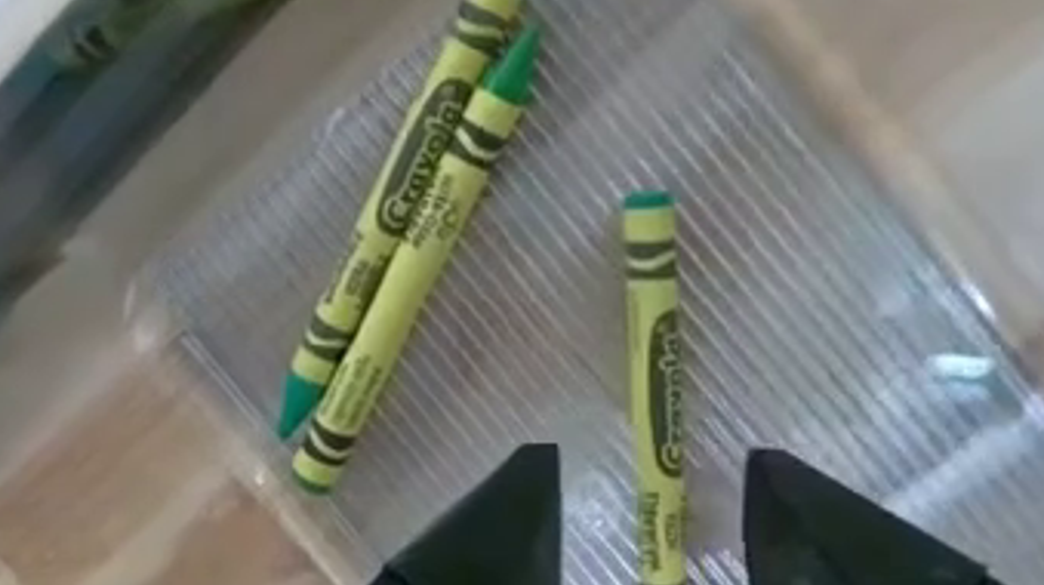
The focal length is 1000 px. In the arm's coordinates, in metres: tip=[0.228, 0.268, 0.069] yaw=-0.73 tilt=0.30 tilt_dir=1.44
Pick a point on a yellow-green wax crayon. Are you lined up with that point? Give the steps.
Yellow-green wax crayon: at (491, 1)
Spot straight below the gripper: (694, 384)
Error right in the picture ≈ -0.035 m
Error up in the picture ≈ 0.067 m
Picture right, in the arm's axes = (cos(yaw), sin(yaw)) = (cos(-0.73), sin(-0.73)) = (0.745, -0.667)
Picture up, in the arm's axes = (-sin(yaw), cos(yaw)) = (0.667, 0.745)
Move = error right * picture right + error up * picture up = -0.035 * (0.745, -0.667) + 0.067 * (0.667, 0.745) = (0.019, 0.073) m
Target = tip + move = (0.228, 0.268) + (0.019, 0.073) = (0.247, 0.341) m
Length of the move = sqrt(0.019^2 + 0.073^2) = 0.075 m
Lined up (within 0.02 m)? 0.075 >= 0.02, so no
